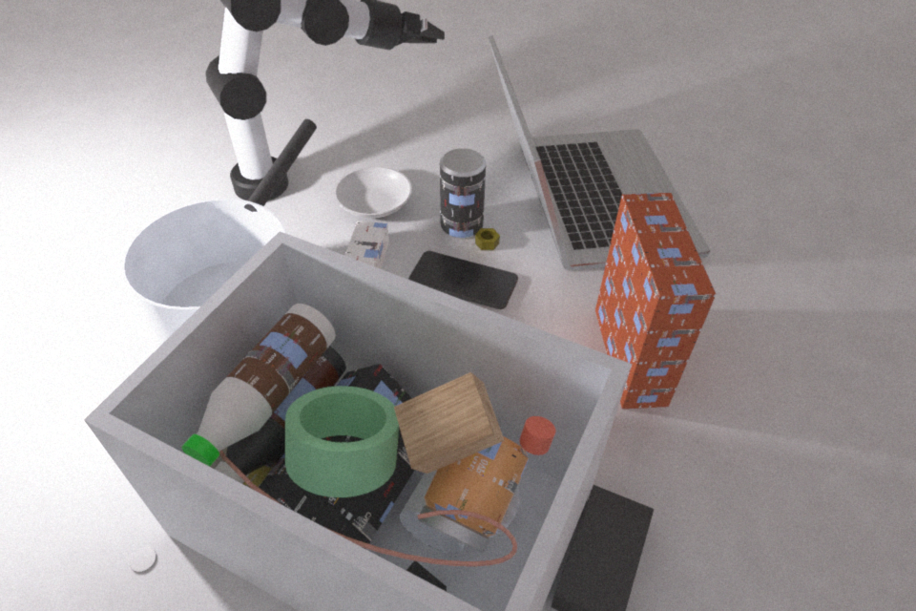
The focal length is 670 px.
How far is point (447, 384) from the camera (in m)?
0.591
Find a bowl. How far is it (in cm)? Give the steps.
Position in the image: (373, 191)
Edges: (334, 191), (411, 191)
Span in pixels = 411 - 334 = 77 px
Physical span ~ 12.2 cm
Depth = focal length * physical span / span in pixels = 670 * 12.2 / 77 = 106.2 cm
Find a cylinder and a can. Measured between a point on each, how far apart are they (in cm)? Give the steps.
Cylinder: pixel (537, 435), depth ~ 60.8 cm
Can: pixel (462, 192), depth ~ 95.6 cm
Offset across the image ~ 28.5 cm
Depth offset = 95.6 - 60.8 = 34.8 cm
Straight-line distance = sqrt(offset across the image**2 + depth offset**2) = sqrt(28.5**2 + 34.8**2) = 45.0 cm
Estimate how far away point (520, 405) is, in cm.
68.8
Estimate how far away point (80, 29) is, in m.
1.476
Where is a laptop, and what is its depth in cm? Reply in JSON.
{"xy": [589, 182], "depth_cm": 110.0}
